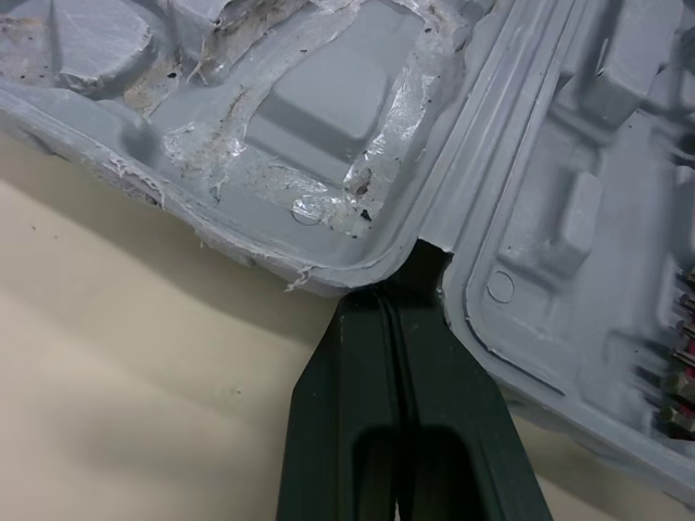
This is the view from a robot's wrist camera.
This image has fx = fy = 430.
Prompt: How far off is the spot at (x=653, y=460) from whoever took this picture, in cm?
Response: 8.1 centimetres

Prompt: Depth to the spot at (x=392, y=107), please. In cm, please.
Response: 11.0 centimetres

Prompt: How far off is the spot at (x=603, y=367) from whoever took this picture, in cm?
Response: 9.8 centimetres

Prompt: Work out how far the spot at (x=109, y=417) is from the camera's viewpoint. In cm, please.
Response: 8.2 centimetres

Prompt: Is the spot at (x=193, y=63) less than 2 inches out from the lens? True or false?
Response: false

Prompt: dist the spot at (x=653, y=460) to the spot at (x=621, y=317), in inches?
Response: 1.4 inches

